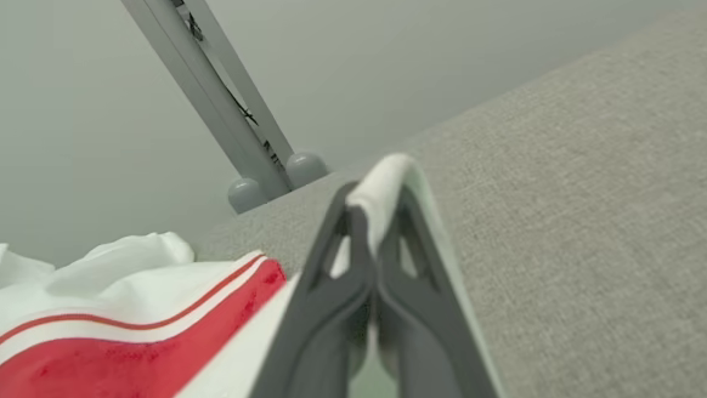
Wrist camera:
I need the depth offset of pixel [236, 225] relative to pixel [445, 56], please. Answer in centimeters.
-22.7 cm
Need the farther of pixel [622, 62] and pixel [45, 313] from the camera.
pixel [622, 62]
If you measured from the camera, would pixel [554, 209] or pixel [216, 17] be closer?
pixel [554, 209]
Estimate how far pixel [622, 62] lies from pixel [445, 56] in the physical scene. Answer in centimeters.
30.0 cm
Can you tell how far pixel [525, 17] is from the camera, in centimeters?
56.8 cm
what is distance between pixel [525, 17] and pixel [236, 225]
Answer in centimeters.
37.0 cm
